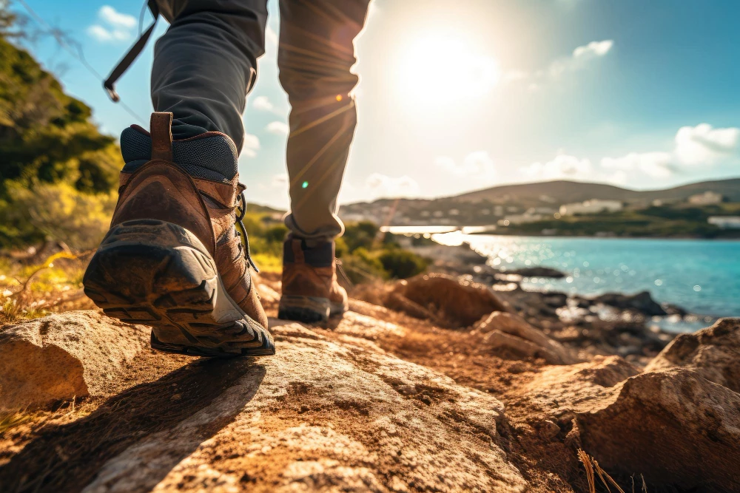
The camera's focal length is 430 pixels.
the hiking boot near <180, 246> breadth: 13.1 cm
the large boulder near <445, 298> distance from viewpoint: 122.9 cm
